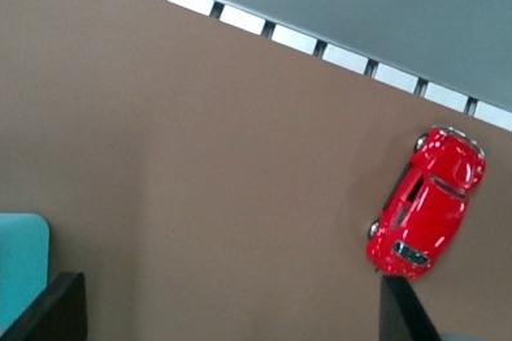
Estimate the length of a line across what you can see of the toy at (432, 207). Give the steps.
Actual size ~ 4.8 cm
Opposite edges: (395, 187), (461, 224)
Size in pixels = sqrt((461 - 395)**2 + (224 - 187)**2) = 76 px
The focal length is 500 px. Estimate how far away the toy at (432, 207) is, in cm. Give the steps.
Depth = focal length * actual size / size in pixels = 500 * 4.8 / 76 = 31.6 cm
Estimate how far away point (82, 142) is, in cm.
34.5
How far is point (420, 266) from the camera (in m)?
0.326
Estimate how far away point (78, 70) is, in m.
0.348
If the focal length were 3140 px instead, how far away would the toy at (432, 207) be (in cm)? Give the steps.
Depth = focal length * actual size / size in pixels = 3140 * 4.8 / 76 = 198.3 cm
